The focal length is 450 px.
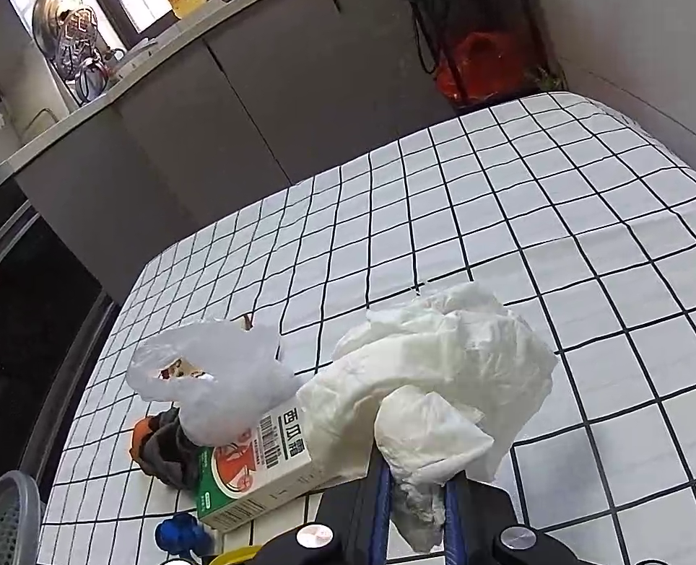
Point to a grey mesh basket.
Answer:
[2,550]

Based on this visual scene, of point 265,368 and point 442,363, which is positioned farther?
point 265,368

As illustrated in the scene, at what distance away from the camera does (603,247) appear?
259 mm

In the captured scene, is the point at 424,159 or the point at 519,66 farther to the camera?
the point at 519,66

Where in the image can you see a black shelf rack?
(469, 3)

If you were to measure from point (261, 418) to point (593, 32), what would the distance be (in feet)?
2.177

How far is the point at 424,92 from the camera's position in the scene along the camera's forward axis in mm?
1131

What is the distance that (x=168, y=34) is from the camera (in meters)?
1.474

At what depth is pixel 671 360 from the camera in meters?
0.180

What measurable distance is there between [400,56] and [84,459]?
111.8cm

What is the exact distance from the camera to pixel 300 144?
4.116 ft

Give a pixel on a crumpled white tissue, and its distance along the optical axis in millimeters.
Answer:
[447, 378], 110 millimeters

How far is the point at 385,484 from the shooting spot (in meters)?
0.091

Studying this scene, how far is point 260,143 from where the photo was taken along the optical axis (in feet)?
4.113

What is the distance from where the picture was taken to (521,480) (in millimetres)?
178

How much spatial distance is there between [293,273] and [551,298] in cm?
24.3

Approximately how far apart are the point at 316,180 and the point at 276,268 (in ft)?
0.547

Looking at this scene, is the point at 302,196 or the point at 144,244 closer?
the point at 302,196

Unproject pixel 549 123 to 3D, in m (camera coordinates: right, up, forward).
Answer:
(0.206, 0.177, 0.419)

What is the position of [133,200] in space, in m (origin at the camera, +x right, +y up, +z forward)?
(-0.615, 0.248, 1.153)
